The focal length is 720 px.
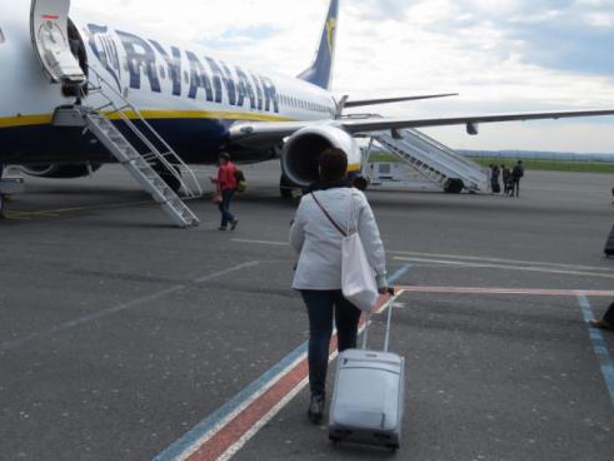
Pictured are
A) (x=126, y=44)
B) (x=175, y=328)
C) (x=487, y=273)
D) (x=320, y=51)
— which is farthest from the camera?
(x=320, y=51)

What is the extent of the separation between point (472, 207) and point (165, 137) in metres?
9.50

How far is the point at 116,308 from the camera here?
659 centimetres

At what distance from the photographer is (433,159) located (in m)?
29.7

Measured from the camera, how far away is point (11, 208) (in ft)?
50.5

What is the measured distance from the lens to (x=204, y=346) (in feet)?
18.0

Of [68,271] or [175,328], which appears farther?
[68,271]

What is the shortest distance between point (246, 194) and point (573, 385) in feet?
61.3

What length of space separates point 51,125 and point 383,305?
774cm

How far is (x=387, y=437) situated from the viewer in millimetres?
3642

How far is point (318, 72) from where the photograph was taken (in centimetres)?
3196

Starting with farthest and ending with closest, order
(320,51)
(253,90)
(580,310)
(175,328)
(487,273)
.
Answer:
(320,51)
(253,90)
(487,273)
(580,310)
(175,328)

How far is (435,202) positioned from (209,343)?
17834mm

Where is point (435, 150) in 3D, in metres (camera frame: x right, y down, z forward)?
(5.25, -3.25, 29.99)

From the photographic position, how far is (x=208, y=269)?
346 inches

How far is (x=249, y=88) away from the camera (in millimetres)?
20342

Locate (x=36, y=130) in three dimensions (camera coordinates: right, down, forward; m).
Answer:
(-4.64, -1.71, 12.11)

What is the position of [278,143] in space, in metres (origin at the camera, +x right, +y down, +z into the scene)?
(-0.80, -2.41, 19.98)

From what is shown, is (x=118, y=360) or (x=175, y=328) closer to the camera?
(x=118, y=360)

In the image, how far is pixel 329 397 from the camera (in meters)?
4.56

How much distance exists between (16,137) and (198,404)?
29.7ft

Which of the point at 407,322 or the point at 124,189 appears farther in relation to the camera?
the point at 124,189

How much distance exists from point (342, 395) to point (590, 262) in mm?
8121
